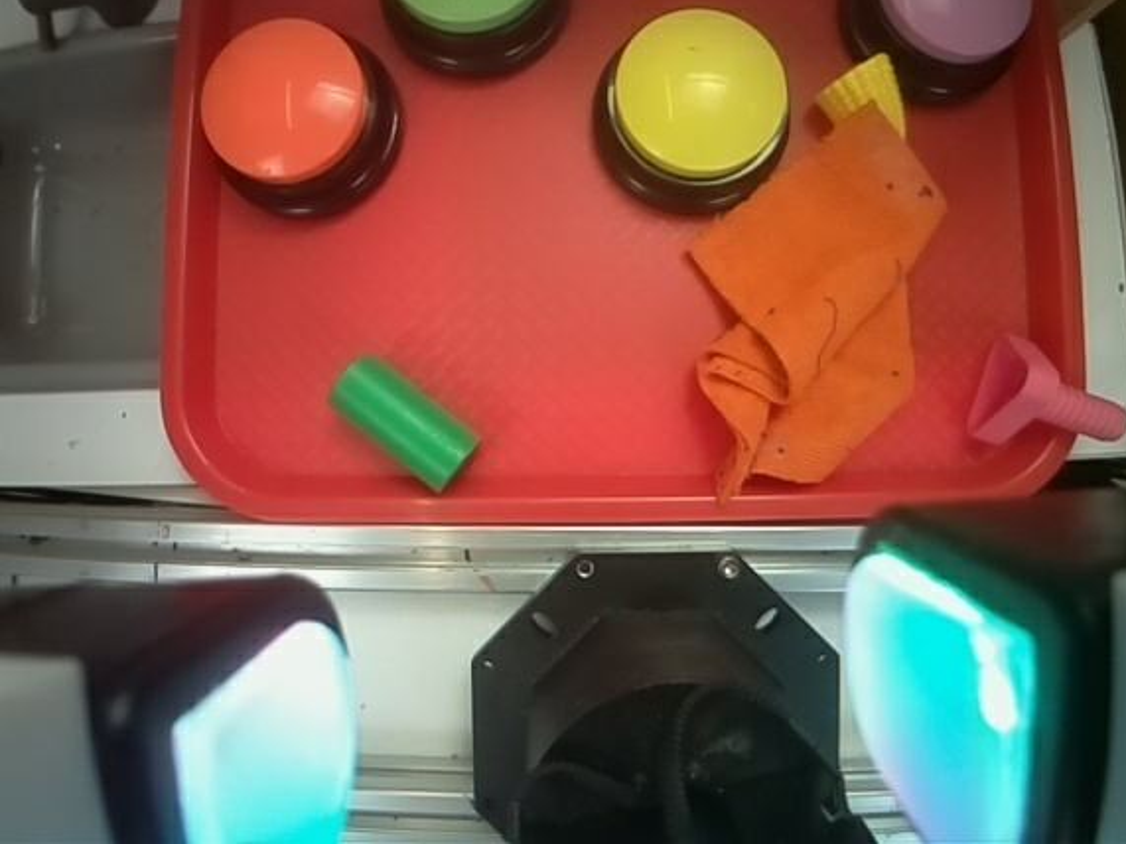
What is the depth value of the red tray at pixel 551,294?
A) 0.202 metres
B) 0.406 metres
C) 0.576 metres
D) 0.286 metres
D) 0.286 metres

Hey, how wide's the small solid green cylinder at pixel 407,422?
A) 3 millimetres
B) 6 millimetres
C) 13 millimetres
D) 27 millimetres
D) 27 millimetres

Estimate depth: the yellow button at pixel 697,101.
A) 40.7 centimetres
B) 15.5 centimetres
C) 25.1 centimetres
C) 25.1 centimetres

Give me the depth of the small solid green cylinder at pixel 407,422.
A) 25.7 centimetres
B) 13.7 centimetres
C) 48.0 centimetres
A) 25.7 centimetres

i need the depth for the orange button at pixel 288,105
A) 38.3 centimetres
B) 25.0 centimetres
B) 25.0 centimetres

